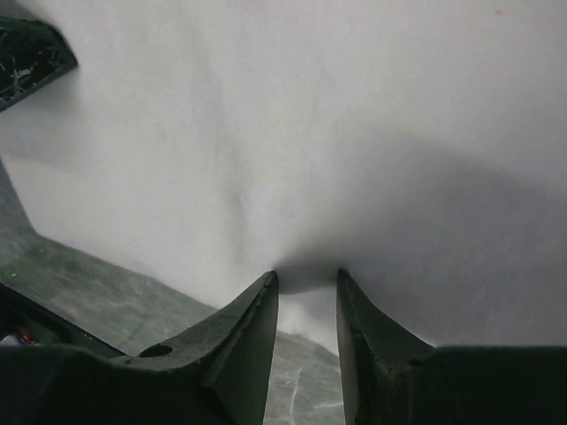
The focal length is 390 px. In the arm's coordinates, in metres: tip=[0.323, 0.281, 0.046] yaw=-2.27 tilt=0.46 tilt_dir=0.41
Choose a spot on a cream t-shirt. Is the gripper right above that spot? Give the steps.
Cream t-shirt: pixel (341, 127)
Going straight down, the gripper lands at: (315, 265)
Gap right in the picture ≈ 0.007 m
Gap up in the picture ≈ 0.058 m
Picture right, in the arm's axes = (cos(yaw), sin(yaw)) = (cos(-2.27), sin(-2.27)) = (-0.644, -0.765)
Picture up, in the arm's axes = (-sin(yaw), cos(yaw)) = (0.765, -0.644)
Move = gap right · picture right + gap up · picture up = 0.007 · (-0.644, -0.765) + 0.058 · (0.765, -0.644) = (0.040, -0.043) m
Target = tip + move = (0.323, 0.281) + (0.040, -0.043) = (0.363, 0.238) m
Length of the move = √(0.040² + (-0.043)²) = 0.059 m
Lined up (within 0.02 m)? 0.059 ≥ 0.02, so no
